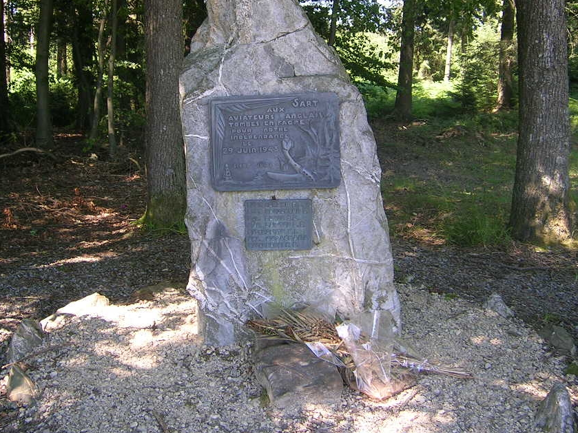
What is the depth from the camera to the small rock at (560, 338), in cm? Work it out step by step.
Opposite edges: (544, 326), (575, 355)
True size across the view: about 31.8 cm
Apparent size = sqrt((575 - 544)^2 + (355 - 326)^2) = 42 px
Focal length: about 580 px
Depth = focal length * true size / apparent size = 580 * 31.8 / 42 = 439.1 cm
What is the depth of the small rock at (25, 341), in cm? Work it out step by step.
Opposite edges: (7, 360), (41, 327)
True size across the view: about 33.0 cm
Apparent size = sqrt((41 - 7)^2 + (360 - 327)^2) = 47 px
Depth = focal length * true size / apparent size = 580 * 33.0 / 47 = 407.2 cm
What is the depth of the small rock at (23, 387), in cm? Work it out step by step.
Opposite edges: (18, 365), (18, 404)
True size across the view: about 24.1 cm
Apparent size = 404 - 365 = 39 px
Depth = focal length * true size / apparent size = 580 * 24.1 / 39 = 358.4 cm
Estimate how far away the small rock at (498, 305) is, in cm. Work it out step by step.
Opposite edges: (492, 293), (510, 317)
True size across the view: about 25.2 cm
Apparent size = sqrt((510 - 492)^2 + (317 - 293)^2) = 30 px
Depth = focal length * true size / apparent size = 580 * 25.2 / 30 = 487.2 cm
